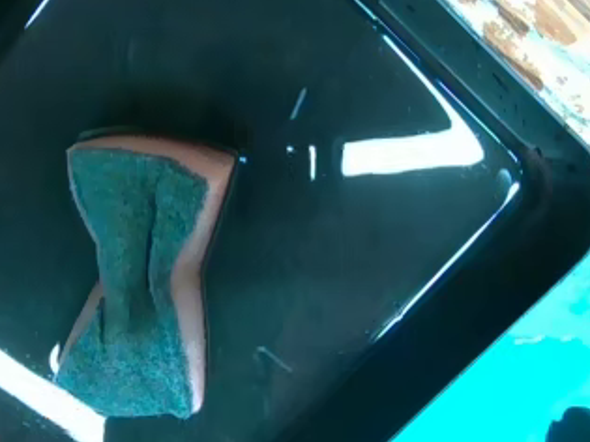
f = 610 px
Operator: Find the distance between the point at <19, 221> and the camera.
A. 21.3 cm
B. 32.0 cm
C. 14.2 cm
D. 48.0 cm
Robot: A
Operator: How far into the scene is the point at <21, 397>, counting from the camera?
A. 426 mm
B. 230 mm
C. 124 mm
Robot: B
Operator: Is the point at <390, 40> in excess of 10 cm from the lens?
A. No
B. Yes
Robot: B
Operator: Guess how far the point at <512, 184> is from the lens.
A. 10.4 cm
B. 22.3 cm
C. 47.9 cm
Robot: B
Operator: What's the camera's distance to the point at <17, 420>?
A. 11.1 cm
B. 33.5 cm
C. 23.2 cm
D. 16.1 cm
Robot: C
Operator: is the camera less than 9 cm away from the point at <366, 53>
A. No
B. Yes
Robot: A
